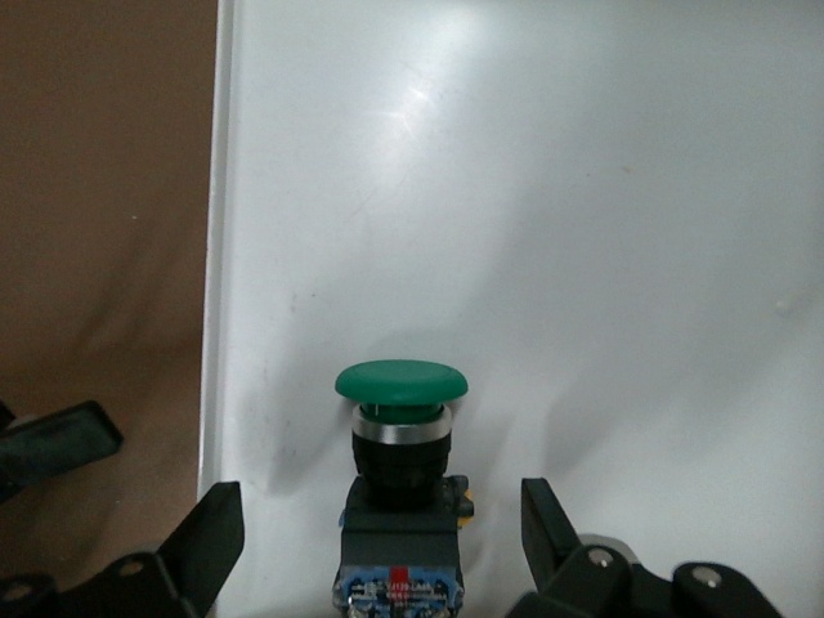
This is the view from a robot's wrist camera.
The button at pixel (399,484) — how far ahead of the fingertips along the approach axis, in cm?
1.3 cm along the approach axis.
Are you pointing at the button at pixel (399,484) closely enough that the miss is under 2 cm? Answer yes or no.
yes
